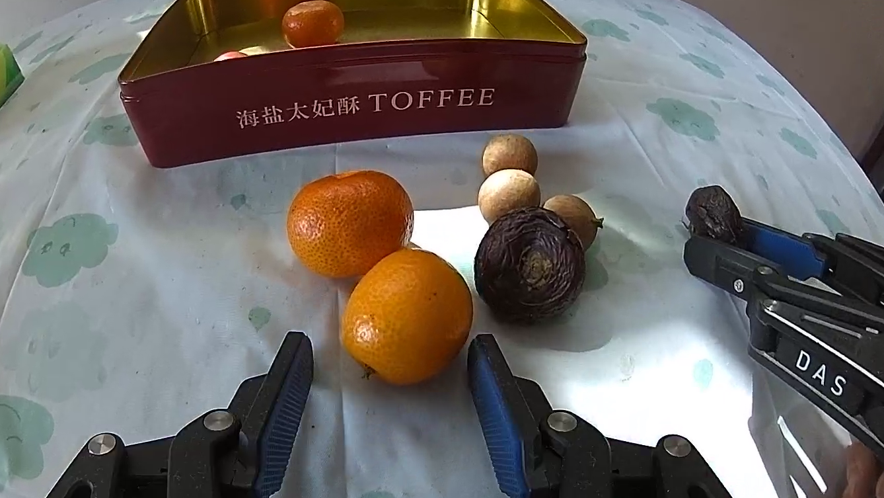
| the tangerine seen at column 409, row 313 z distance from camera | 0.10m |
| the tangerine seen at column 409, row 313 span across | 0.03m |
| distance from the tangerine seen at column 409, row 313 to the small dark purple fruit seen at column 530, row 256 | 0.05m |
